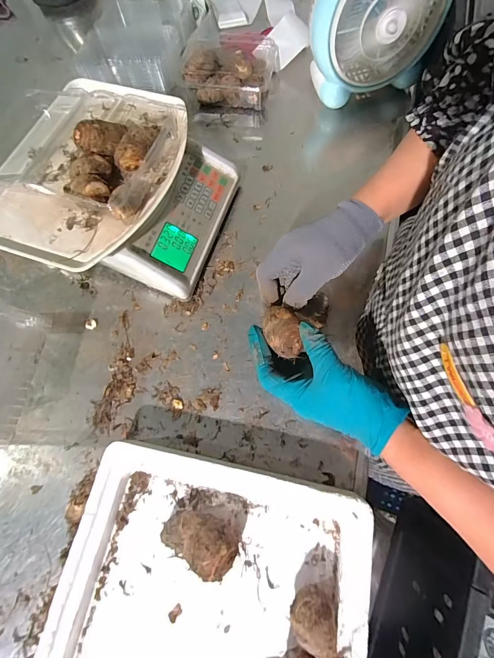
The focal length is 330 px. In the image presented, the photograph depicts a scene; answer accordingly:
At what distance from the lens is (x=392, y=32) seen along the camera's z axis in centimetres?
43.0

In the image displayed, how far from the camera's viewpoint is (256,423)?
447mm

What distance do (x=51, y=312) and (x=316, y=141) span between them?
53.6cm

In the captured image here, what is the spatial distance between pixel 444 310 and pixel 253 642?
37.1cm

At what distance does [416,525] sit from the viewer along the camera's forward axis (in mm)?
527

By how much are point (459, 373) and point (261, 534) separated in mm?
296

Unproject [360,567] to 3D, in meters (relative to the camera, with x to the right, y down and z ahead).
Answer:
(0.113, 0.224, 0.367)

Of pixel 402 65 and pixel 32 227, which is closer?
pixel 32 227

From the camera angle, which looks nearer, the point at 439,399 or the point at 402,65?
the point at 439,399

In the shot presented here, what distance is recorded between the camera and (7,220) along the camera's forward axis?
40.7 cm

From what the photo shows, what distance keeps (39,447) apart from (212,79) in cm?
64.0

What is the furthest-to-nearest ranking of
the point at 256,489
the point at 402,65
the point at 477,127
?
the point at 402,65 > the point at 256,489 > the point at 477,127

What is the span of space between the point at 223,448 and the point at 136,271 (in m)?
0.253

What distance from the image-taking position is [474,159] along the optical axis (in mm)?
187

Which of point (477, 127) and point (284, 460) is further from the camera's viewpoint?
point (284, 460)

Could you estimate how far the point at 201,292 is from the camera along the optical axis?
49.4 centimetres

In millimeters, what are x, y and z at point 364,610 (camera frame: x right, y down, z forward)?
(111, 253, 357)

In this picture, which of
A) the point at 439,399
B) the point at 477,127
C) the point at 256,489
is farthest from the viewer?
the point at 256,489

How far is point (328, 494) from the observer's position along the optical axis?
0.381 meters

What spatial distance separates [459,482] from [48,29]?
1136 millimetres

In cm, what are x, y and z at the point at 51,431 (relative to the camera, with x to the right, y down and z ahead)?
(-24.8, 12.1, 46.2)

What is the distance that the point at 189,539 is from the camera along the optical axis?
0.372 meters

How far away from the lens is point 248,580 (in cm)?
39.3
